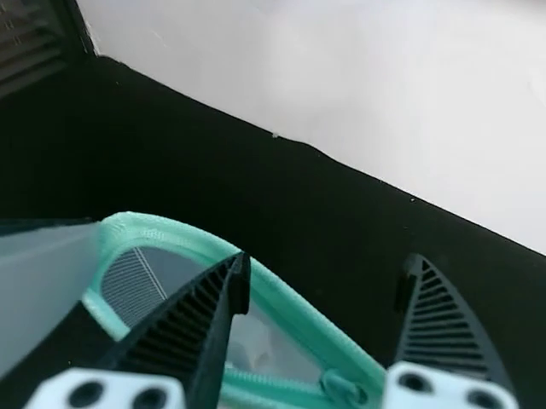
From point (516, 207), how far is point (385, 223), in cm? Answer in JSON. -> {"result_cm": 12.0}
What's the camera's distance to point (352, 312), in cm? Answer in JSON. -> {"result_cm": 34.5}
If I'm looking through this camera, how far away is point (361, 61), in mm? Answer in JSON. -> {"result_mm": 337}
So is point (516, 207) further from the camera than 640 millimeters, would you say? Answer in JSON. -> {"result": false}
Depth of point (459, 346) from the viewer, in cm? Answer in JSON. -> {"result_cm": 8.5}
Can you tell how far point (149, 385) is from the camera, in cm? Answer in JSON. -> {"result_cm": 7.2}
